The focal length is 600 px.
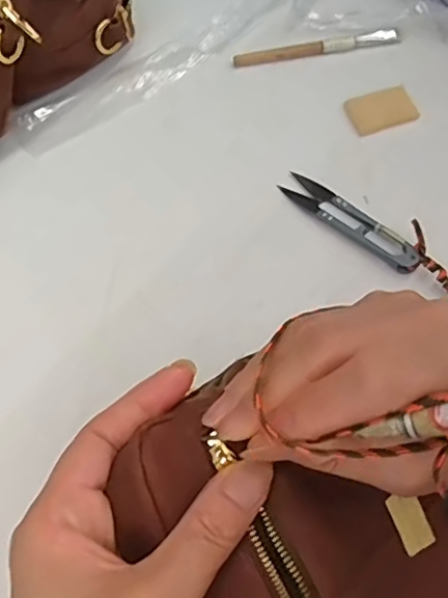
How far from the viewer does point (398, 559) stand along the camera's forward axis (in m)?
0.251

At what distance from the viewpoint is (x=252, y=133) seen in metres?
0.422

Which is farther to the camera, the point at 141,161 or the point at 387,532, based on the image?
the point at 141,161

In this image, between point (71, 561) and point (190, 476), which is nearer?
point (71, 561)

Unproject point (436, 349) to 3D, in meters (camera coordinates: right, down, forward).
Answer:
(0.070, 0.016, 0.195)

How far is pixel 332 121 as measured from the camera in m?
0.418

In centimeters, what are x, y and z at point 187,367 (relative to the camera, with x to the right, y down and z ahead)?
(-1.4, 2.7, 24.7)

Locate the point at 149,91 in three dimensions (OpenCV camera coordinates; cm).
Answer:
(-5.3, -15.1, 44.3)

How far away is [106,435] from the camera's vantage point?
0.234 metres

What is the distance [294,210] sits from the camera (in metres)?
0.388

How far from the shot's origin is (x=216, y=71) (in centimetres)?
45.6

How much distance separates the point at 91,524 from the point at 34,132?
0.308 m

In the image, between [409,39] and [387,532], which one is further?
[409,39]

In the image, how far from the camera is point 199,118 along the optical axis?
432 mm

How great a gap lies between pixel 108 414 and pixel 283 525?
78mm

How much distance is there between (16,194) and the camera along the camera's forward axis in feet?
1.382

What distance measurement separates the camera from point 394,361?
0.613 feet

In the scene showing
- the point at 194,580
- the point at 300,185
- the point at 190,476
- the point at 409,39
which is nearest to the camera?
the point at 194,580

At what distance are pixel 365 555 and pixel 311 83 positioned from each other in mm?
324

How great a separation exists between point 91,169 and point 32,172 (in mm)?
40

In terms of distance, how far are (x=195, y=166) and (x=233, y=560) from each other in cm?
27.5

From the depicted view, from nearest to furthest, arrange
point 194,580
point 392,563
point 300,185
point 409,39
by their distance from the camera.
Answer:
point 194,580
point 392,563
point 300,185
point 409,39

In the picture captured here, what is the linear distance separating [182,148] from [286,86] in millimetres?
89
